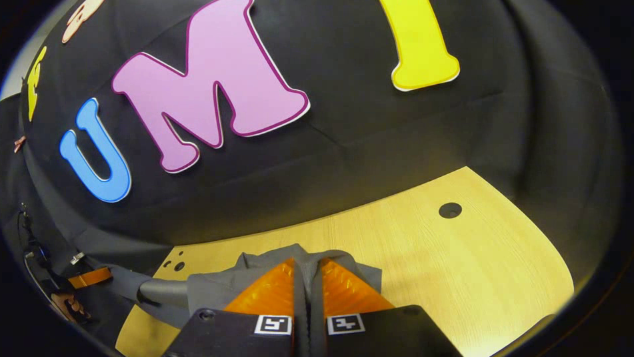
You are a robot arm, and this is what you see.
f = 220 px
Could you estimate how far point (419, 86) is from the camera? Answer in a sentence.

The estimated depth of point (419, 86) from the camera is 33.9 centimeters.

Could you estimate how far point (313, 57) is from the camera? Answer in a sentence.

The estimated depth of point (313, 57) from the camera is 29.7 centimeters.

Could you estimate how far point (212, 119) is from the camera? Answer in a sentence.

The estimated depth of point (212, 119) from the camera is 34.2 centimeters.

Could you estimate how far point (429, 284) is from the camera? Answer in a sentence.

The estimated depth of point (429, 284) from the camera is 28.8 centimeters.

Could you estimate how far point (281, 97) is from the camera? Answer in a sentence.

The estimated depth of point (281, 97) from the camera is 33.4 centimeters.

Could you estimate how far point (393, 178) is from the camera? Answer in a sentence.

The estimated depth of point (393, 178) from the camera is 49.8 centimeters.

